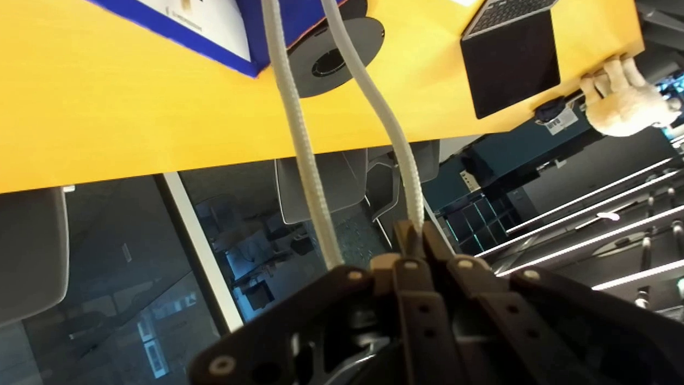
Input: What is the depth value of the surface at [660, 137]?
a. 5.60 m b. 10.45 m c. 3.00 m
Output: a
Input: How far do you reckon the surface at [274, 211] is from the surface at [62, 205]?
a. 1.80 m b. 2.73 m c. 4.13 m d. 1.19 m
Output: c
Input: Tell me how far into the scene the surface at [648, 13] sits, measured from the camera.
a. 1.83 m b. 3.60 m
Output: a
